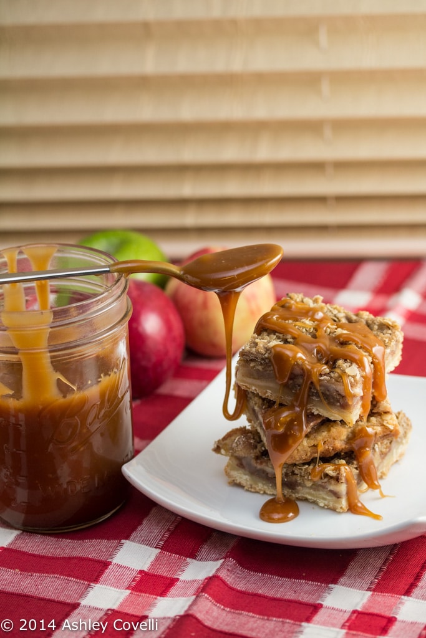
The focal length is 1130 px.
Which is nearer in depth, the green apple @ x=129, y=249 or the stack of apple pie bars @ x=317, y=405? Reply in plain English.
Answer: The stack of apple pie bars sits closer.
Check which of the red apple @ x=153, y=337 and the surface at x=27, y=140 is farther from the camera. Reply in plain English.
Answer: I'd go with the surface at x=27, y=140.
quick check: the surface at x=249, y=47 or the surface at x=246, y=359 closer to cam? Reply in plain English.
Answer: Pretty sure it's the surface at x=246, y=359.
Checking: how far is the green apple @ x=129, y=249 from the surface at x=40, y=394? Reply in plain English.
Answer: roughly 25.1 centimetres
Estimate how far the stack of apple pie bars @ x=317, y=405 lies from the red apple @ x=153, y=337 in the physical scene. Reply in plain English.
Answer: Looks like 18.1 centimetres.
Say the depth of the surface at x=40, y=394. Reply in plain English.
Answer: Somewhere near 52.9 centimetres.
